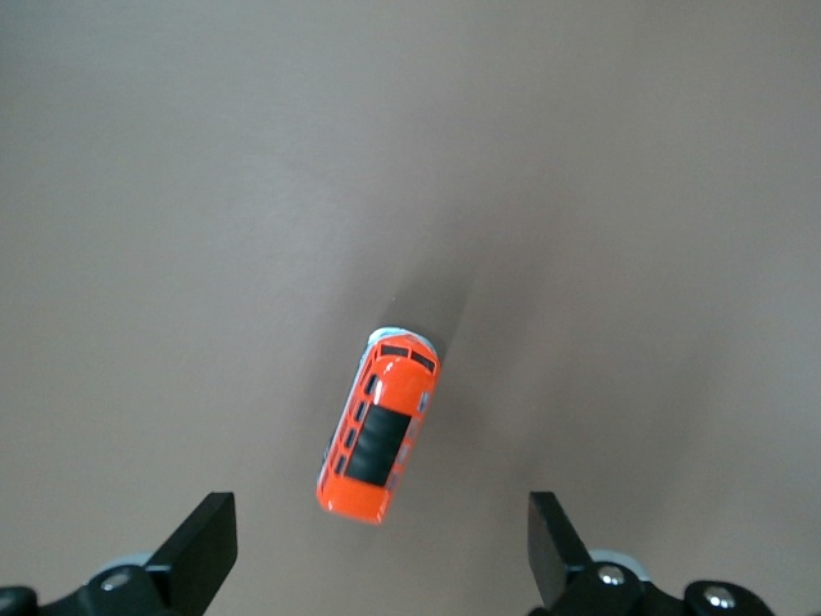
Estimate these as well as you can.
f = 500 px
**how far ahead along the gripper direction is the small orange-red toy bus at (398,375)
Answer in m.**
0.144 meters

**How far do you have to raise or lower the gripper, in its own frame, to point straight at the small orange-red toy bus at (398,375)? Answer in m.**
up: 0.012 meters

